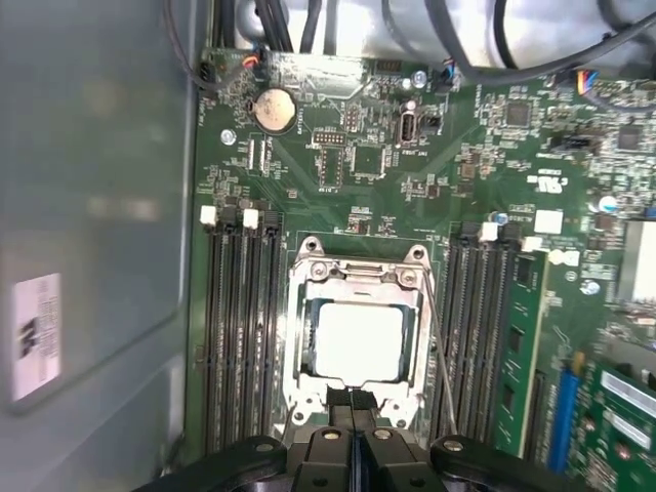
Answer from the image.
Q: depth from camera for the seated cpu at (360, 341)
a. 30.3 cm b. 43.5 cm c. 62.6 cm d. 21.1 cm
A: d. 21.1 cm
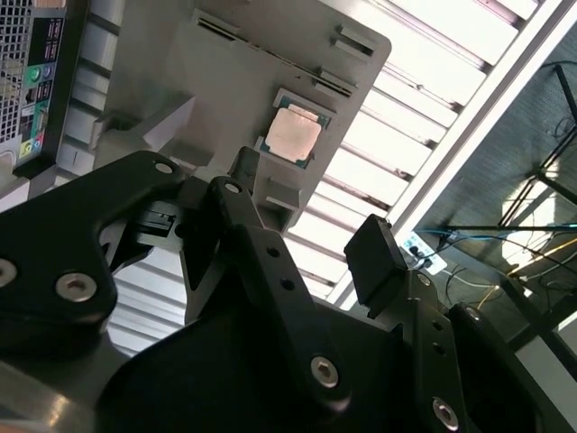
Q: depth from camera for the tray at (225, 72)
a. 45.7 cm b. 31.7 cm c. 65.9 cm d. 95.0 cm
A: b. 31.7 cm
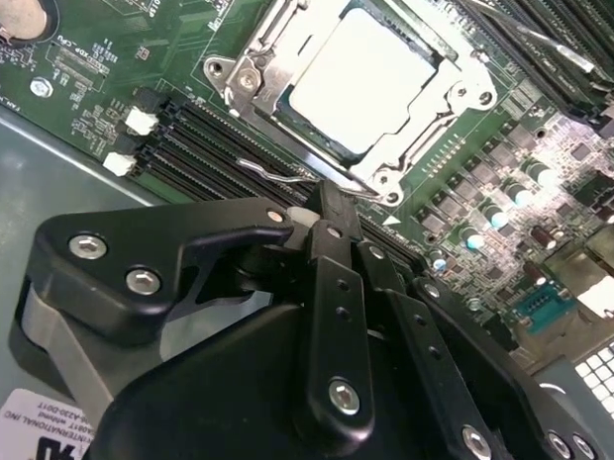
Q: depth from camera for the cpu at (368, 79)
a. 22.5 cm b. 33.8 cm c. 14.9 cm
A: c. 14.9 cm
